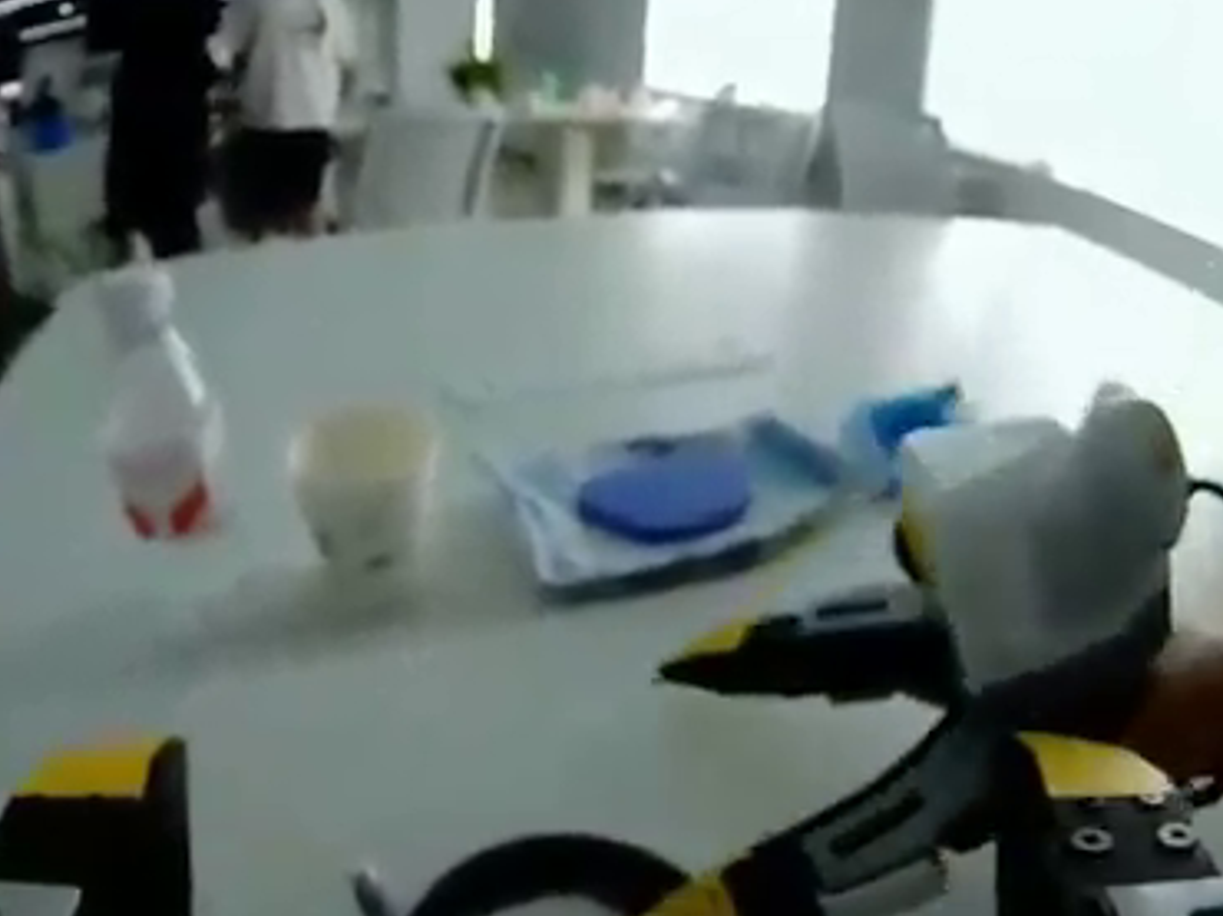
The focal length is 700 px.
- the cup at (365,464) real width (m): 0.060
